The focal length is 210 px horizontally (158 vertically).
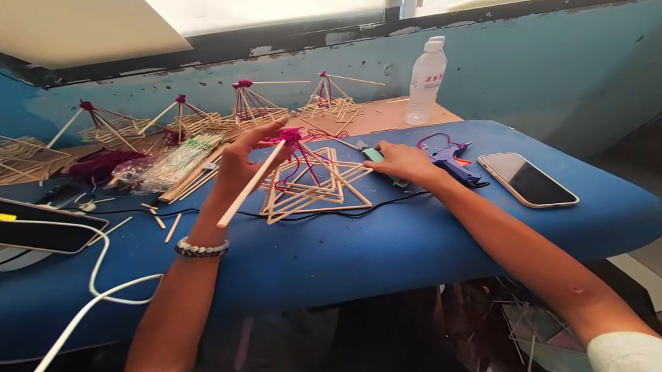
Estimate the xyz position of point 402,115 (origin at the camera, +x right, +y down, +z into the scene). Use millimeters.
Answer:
(207, -270, 565)

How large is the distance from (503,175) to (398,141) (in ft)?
0.72

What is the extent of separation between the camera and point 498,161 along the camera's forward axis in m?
0.38

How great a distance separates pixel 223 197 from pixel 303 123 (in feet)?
1.50

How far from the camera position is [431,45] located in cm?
36.5

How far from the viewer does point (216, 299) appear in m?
0.34

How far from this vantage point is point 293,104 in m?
0.71

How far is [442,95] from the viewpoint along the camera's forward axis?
2.544ft

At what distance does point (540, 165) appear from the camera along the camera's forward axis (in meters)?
0.37

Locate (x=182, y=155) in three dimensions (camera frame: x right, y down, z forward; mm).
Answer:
(-335, -93, 464)

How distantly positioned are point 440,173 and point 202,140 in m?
0.57

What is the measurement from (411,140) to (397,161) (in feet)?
0.62

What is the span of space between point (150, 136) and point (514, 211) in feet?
3.31

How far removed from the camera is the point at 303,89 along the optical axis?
64.7cm

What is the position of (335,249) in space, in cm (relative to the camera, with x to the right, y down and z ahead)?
(0.7, 11.7, 30.7)

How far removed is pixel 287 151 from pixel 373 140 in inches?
11.80

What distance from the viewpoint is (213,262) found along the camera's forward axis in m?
0.28

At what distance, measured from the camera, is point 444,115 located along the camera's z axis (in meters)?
0.55
